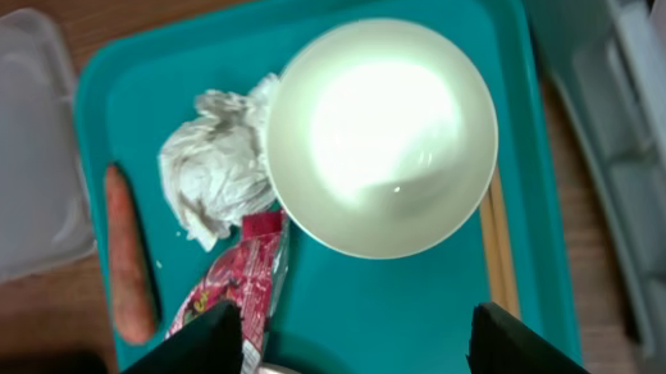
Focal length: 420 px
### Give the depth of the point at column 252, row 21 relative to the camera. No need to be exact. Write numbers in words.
twenty-seven centimetres

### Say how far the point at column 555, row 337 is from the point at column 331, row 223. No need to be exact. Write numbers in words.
fourteen centimetres

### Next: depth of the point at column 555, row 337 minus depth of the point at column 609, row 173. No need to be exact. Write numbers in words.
six centimetres

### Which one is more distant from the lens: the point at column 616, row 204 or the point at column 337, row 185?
the point at column 337, row 185

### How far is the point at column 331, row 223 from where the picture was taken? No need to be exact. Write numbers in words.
twenty-three centimetres

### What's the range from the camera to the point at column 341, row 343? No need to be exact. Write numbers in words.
twenty-seven centimetres

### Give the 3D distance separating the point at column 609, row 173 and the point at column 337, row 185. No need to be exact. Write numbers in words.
thirteen centimetres

